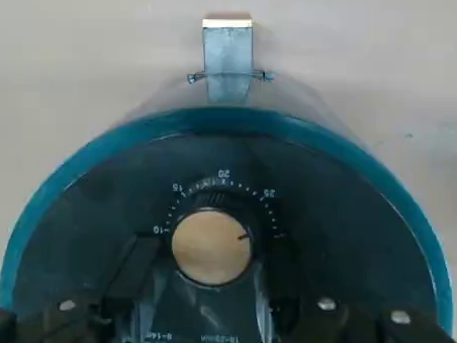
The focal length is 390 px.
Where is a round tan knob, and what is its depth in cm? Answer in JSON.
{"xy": [209, 243], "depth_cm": 14.7}
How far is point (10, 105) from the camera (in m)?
0.432
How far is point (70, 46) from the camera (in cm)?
41.7
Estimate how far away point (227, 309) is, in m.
0.173
